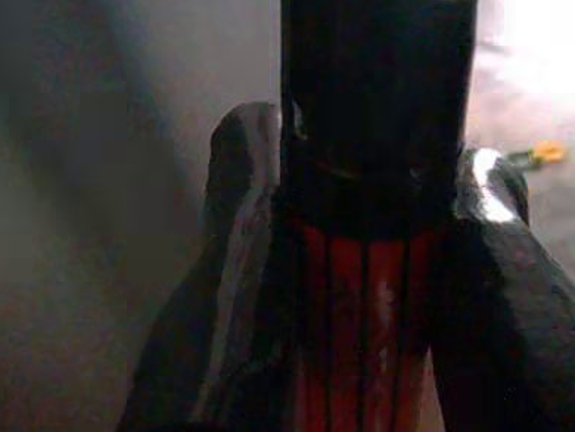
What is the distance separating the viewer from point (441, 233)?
77 millimetres

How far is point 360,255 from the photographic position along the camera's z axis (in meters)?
0.075

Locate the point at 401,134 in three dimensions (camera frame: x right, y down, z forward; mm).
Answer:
(13, -9, 67)

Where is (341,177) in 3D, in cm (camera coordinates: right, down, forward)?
(0.6, -0.5, 7.0)

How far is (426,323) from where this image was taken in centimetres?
8.6

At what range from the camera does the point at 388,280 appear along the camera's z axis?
3.05 inches

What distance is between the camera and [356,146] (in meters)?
0.068

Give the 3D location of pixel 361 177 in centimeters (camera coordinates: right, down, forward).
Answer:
(0.9, -0.5, 7.0)

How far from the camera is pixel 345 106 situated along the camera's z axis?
0.066m

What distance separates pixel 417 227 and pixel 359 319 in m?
0.016

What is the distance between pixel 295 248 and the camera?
0.075 metres

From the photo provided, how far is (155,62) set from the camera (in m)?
0.821

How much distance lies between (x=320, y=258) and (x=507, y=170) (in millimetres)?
39

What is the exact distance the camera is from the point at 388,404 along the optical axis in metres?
0.093
